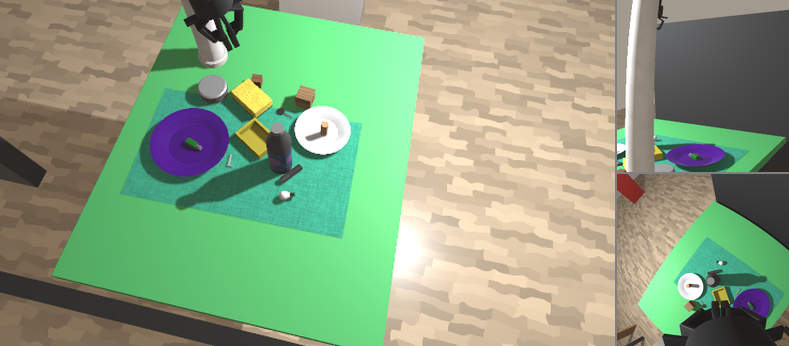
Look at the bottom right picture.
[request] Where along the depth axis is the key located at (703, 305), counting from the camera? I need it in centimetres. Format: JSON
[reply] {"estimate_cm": 59.4}
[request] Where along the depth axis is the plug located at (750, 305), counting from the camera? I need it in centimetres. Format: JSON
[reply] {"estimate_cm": 52.0}
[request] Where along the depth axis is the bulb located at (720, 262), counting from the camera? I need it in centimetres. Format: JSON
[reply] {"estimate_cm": 59.2}
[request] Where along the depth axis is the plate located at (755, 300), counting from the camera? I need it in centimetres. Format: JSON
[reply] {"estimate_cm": 53.0}
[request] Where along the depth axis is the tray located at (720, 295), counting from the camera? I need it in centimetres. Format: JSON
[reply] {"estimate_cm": 58.3}
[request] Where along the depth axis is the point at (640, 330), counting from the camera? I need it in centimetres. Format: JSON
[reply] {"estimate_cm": 167.5}
